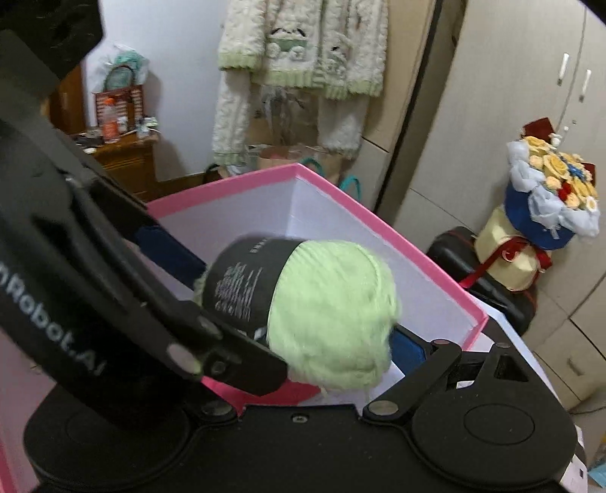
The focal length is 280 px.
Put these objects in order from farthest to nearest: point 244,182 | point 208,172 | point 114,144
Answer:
point 208,172 → point 114,144 → point 244,182

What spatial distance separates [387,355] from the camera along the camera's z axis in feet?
0.353

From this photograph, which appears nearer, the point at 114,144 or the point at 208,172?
the point at 114,144

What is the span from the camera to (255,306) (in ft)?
0.380

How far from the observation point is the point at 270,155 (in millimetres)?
1060

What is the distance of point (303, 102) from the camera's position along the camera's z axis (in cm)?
112.9

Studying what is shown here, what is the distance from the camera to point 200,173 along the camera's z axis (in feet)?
4.782

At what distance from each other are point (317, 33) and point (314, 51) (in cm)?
6.2

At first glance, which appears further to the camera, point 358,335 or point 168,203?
point 168,203

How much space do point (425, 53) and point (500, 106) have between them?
0.902ft

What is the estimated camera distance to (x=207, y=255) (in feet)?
0.806

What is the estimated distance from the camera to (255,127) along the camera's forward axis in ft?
4.143

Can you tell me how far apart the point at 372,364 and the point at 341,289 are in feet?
0.108

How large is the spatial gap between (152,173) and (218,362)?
109.7 centimetres

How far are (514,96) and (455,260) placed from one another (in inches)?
19.41

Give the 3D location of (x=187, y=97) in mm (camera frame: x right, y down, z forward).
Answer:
(-543, -803, 1124)

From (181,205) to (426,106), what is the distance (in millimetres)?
947

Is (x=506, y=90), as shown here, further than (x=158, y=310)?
Yes

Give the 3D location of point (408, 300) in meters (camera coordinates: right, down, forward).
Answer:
(0.080, 0.028, 0.196)

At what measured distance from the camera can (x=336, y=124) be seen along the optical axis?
0.998m

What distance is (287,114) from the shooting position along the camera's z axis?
1.261 m

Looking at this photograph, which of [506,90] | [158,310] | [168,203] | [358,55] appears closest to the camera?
[158,310]

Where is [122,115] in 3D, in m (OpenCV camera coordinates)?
(-0.679, -0.566, 0.818)
